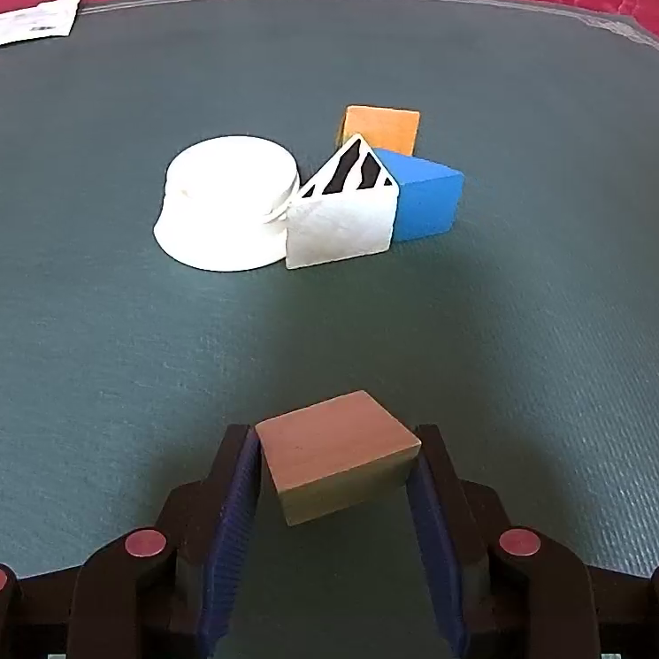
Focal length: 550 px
The small brown wooden block seen at (x=332, y=455) is at a depth of 109 millimetres.
The paper slip is at a depth of 392 millimetres.
To grasp the small brown wooden block seen at (x=332, y=455), the gripper must open about 30 millimetres.
